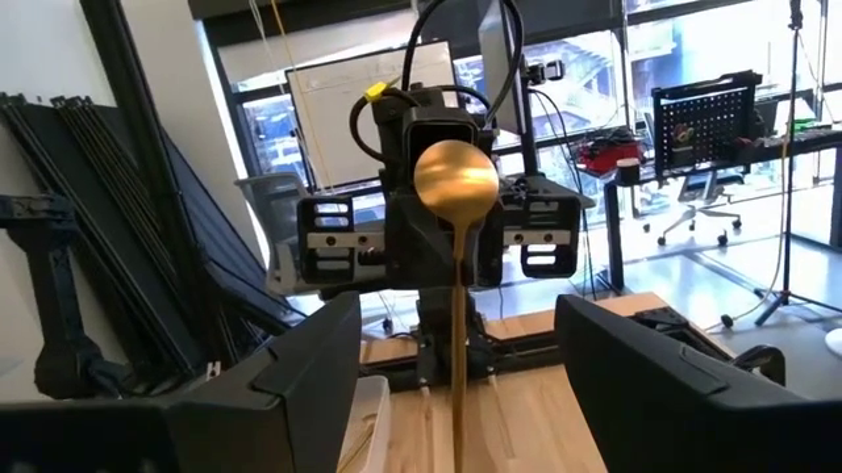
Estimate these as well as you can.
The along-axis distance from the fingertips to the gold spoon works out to 102 mm.
